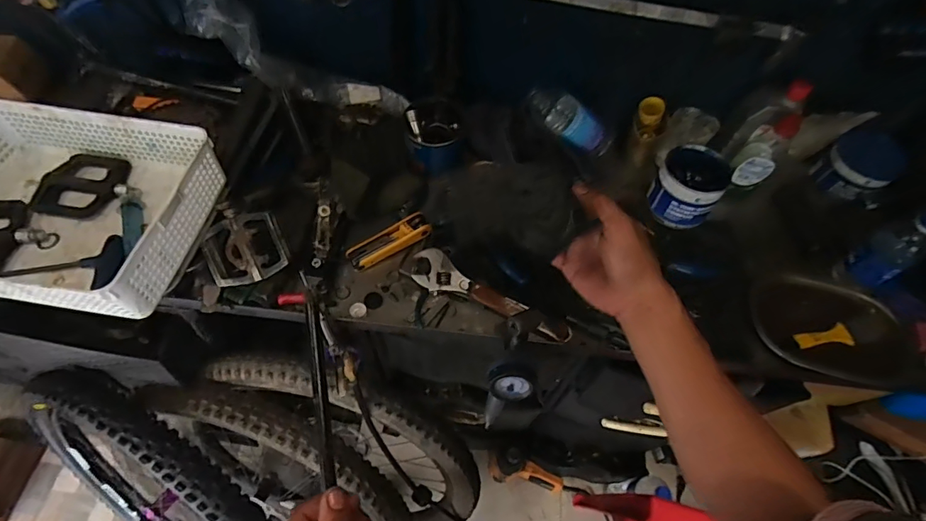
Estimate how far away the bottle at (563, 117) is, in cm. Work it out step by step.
Edges: (532, 89), (604, 152)
Real span ≈ 15.6 cm
Span in pixels = √((604 - 532)² + (152 - 89)²) = 96 px
Focal length ≈ 470 px
Depth = focal length × real span / span in pixels = 470 × 15.6 / 96 = 76.4 cm
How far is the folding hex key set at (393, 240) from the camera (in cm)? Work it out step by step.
Edges: (351, 263), (427, 222)
Real span ≈ 13.1 cm
Span in pixels = √((427 - 351)² + (263 - 222)²) = 86 px
Depth = focal length × real span / span in pixels = 470 × 13.1 / 86 = 71.6 cm
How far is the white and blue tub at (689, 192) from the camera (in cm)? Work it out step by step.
Edges: (711, 149), (663, 224)
Real span ≈ 14.4 cm
Span in pixels = √((711 - 663)² + (224 - 149)²) = 89 px
Depth = focal length × real span / span in pixels = 470 × 14.4 / 89 = 76.0 cm
